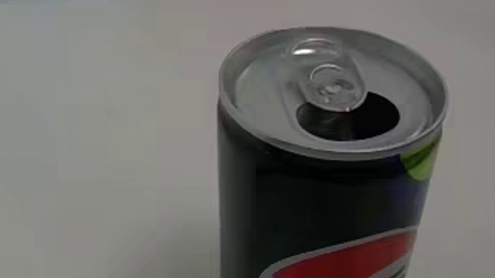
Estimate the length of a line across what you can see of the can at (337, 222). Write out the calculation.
Actual size ≈ 4.9 cm
Opposite edges: (219, 222), (419, 222)
Size in the image = 419 − 219 = 200 px
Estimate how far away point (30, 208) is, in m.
0.236
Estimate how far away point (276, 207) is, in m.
0.130
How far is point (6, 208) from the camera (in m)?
0.235
